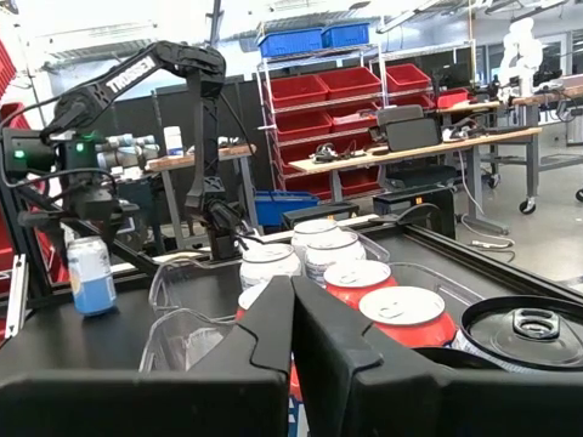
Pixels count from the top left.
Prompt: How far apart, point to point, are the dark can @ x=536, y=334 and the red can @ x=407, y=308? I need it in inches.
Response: 4.0 inches

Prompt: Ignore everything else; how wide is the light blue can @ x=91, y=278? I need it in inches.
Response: 2.4 inches

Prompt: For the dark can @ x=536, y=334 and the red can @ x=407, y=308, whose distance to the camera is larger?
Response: the red can

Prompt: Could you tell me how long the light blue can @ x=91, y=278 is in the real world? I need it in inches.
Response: 5.1 inches

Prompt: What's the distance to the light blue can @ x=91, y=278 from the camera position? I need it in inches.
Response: 24.9 inches

